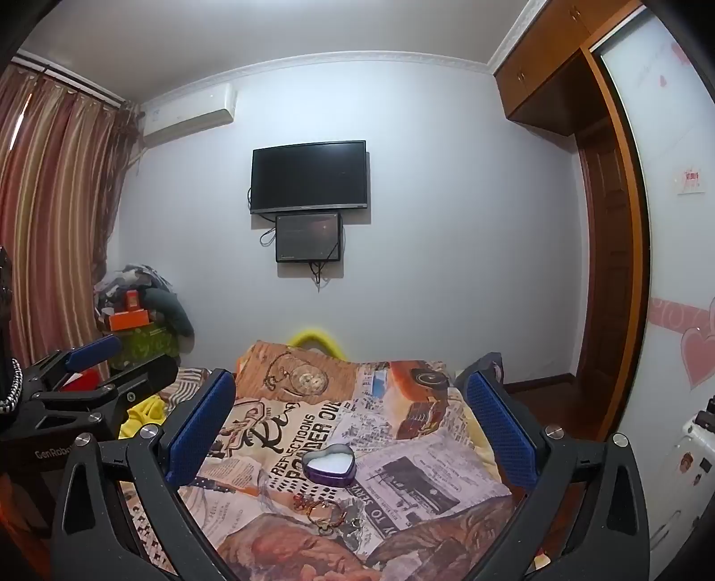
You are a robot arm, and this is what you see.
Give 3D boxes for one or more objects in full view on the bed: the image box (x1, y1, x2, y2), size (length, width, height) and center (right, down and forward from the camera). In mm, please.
purple heart-shaped box: [302, 444, 357, 488], [98, 98, 27], [-50, 323, 436] mm

